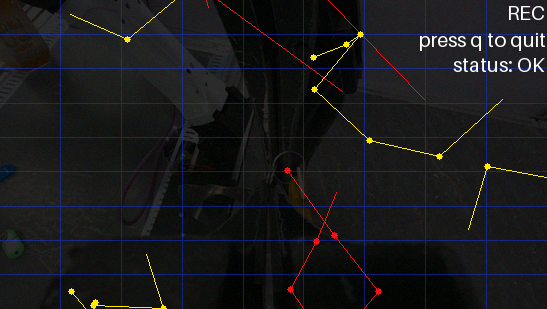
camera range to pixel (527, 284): 18 inches
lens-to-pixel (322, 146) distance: 22 inches
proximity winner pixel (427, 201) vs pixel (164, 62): Pixel (164, 62)
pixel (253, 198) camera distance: 5 inches
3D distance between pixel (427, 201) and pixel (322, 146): 9 inches
